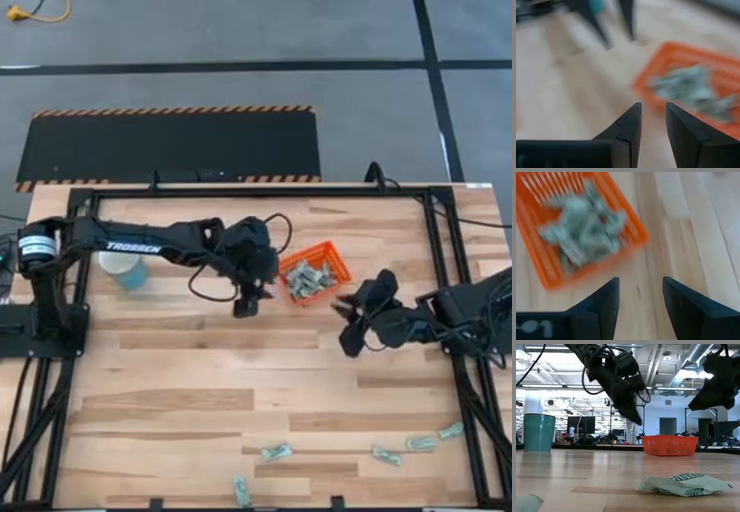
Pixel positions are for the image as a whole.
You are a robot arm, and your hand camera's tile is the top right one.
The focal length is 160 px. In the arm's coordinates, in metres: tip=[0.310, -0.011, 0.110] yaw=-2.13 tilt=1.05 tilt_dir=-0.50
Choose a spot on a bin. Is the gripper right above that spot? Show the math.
Bin: at (730, 74)
Going straight down, the gripper lands at: (656, 157)
Gap right in the picture ≈ 0.121 m
Gap up in the picture ≈ 0.106 m
Picture right, in the arm's axes = (cos(yaw), sin(yaw)) = (cos(-2.13), sin(-2.13)) = (-0.531, -0.848)
Picture up, in the arm's axes = (-sin(yaw), cos(yaw)) = (0.848, -0.531)
Move = gap right * picture right + gap up * picture up = 0.121 * (-0.531, -0.848) + 0.106 * (0.848, -0.531) = (0.026, -0.159) m
Goal = tip + move = (0.310, -0.011) + (0.026, -0.159) = (0.336, -0.170) m
Length of the move = sqrt(0.026^2 + (-0.159)^2) = 0.161 m
Lined up (within 0.02 m)? 0.161 >= 0.02, so no
